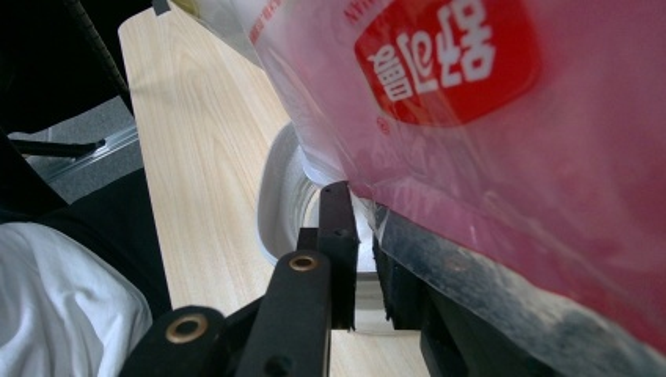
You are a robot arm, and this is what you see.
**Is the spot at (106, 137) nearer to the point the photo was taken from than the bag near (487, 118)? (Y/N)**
N

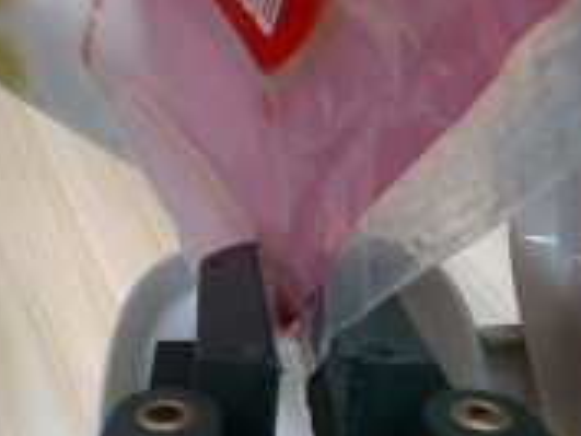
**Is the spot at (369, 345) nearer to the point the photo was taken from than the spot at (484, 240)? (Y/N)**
Y

